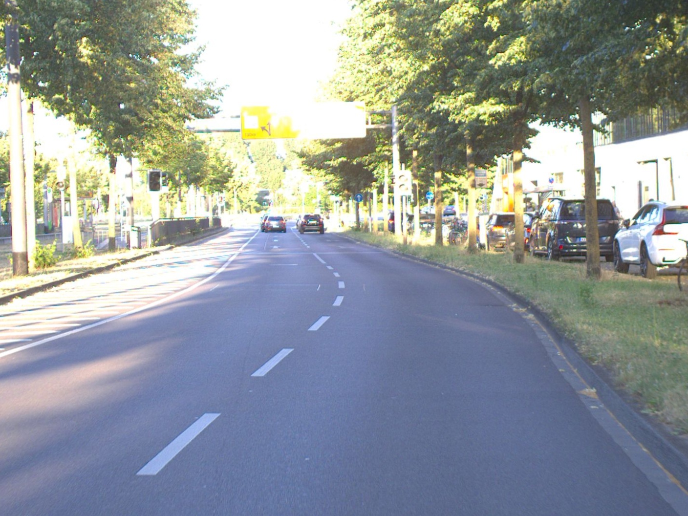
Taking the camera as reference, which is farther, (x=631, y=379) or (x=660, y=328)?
(x=660, y=328)

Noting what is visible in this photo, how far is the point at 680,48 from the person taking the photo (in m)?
23.6

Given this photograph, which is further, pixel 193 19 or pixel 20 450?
pixel 193 19

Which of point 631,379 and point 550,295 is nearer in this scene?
point 631,379

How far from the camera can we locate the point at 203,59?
200 feet

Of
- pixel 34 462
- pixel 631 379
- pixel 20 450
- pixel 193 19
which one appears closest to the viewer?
pixel 34 462

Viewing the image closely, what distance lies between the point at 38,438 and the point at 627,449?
3.78 meters

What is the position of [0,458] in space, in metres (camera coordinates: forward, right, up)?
(10.02, -2.06, -1.20)

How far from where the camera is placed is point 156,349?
17.6 m

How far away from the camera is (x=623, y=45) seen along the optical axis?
2507 centimetres

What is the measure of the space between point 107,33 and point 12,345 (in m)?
25.0

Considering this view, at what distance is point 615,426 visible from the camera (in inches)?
458

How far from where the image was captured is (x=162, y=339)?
746 inches

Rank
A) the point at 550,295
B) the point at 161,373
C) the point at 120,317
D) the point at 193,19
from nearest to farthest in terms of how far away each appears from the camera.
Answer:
the point at 161,373 → the point at 120,317 → the point at 550,295 → the point at 193,19

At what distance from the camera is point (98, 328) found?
67.6 feet

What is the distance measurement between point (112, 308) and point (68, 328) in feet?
15.2

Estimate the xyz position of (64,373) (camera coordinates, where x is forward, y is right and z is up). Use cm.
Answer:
(1513, -253, -104)

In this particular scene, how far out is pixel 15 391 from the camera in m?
13.7

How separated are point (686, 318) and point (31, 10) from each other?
21.1 meters

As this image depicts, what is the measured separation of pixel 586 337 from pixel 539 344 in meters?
0.97

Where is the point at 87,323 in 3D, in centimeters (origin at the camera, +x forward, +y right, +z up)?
(2144, -329, -83)

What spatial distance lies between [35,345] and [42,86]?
76.1ft

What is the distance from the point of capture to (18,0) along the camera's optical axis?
32.9 metres
